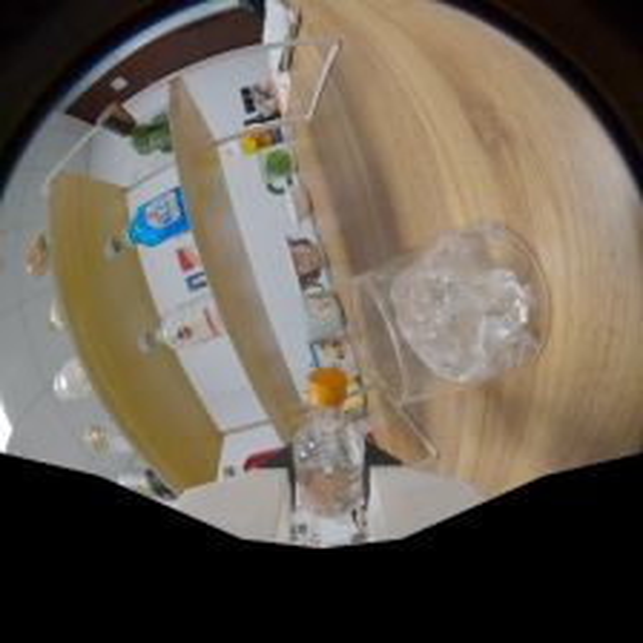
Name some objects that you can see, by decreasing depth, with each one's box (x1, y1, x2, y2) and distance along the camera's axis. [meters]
- clear plastic container: [255, 144, 296, 195]; 0.498 m
- clear plastic container: [138, 293, 227, 353]; 0.179 m
- blue bottle: [123, 187, 189, 247]; 0.148 m
- crumpled clear plastic: [390, 233, 540, 382]; 0.084 m
- clear plastic container: [350, 221, 548, 405]; 0.083 m

